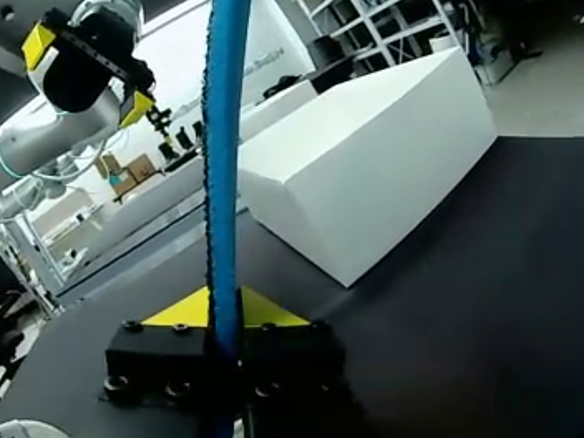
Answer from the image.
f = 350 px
The white box located at [369, 158] appears at a camera distance of 344 mm.
The segment joining the white box located at [369, 158] and the insole located at [229, 116] has a length of 289 mm.
Of the insole located at [229, 116] and the spot at pixel [292, 55], the shallower in depth is the insole located at [229, 116].
